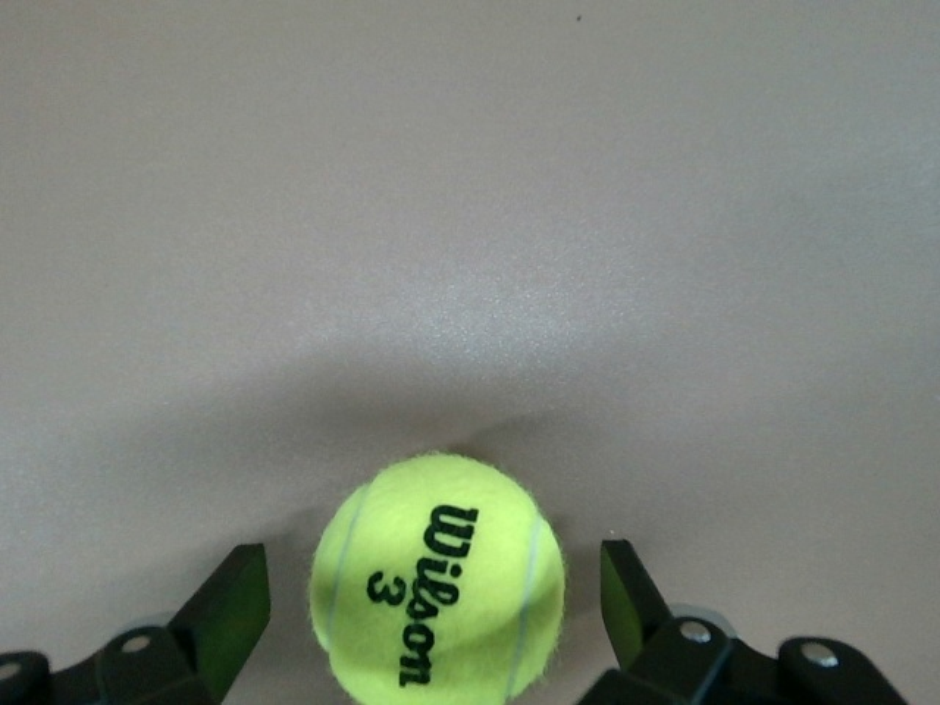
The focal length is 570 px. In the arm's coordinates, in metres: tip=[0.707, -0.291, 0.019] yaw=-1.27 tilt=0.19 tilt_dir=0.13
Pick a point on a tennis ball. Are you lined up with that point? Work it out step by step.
Tennis ball: at (438, 573)
Spot straight below the gripper: (435, 561)
Error right in the image ≈ 0.001 m
Error up in the image ≈ 0.006 m (as if seen from straight overhead; perspective puts the point's pixel below the landing spot)
Image right, in the arm's axes = (cos(yaw), sin(yaw)) = (cos(-1.27), sin(-1.27)) = (0.296, -0.955)
Image up, in the arm's axes = (-sin(yaw), cos(yaw)) = (0.955, 0.296)
Move = error right * image right + error up * image up = 0.001 * (0.296, -0.955) + 0.006 * (0.955, 0.296) = (0.006, 0.001) m
New position = tip + move = (0.707, -0.291) + (0.006, 0.001) = (0.713, -0.290) m
Distance to move = sqrt(0.006^2 + 0.001^2) = 0.006 m
Lined up (within 0.02 m)? 0.006 < 0.02, so yes
